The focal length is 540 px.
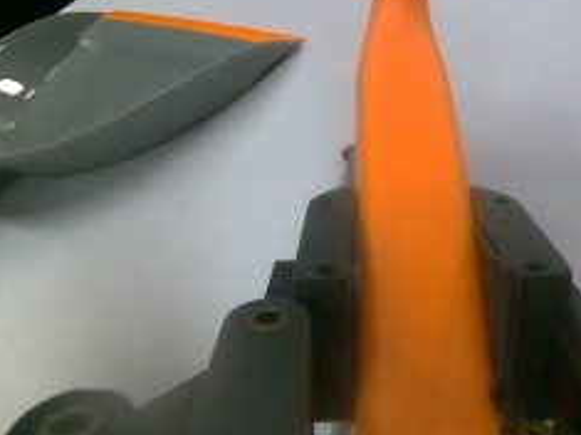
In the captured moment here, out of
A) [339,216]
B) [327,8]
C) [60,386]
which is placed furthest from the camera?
[327,8]

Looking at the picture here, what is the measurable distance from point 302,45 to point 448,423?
9.29 inches

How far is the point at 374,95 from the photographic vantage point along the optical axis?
101mm

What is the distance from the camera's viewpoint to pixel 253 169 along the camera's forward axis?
0.741 ft

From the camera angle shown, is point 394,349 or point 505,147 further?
point 505,147

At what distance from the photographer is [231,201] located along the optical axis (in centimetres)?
21.8

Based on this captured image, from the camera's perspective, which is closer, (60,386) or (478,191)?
(478,191)

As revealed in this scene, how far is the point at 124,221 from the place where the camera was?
0.773 ft

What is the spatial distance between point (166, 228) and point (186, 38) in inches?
5.52

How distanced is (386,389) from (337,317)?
1.2 cm

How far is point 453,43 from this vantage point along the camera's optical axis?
231 millimetres

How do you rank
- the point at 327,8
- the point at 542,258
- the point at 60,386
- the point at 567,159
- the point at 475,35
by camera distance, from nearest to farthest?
the point at 542,258, the point at 567,159, the point at 60,386, the point at 475,35, the point at 327,8

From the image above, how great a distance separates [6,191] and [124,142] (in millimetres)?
77

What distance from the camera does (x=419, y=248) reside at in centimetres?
8.4

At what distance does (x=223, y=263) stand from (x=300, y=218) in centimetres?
3.2

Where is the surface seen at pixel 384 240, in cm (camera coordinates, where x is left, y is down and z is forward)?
(-1.5, 0.4, 8.6)

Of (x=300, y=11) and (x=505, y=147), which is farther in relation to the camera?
(x=300, y=11)

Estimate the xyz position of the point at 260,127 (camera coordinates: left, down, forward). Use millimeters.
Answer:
(12, -40, 243)

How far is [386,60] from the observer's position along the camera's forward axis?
104mm

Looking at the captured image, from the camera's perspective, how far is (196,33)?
31.2 centimetres

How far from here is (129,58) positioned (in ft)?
1.08

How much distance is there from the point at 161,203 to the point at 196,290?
0.05m

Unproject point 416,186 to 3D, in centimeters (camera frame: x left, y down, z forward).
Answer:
(-2.1, -0.5, 8.9)
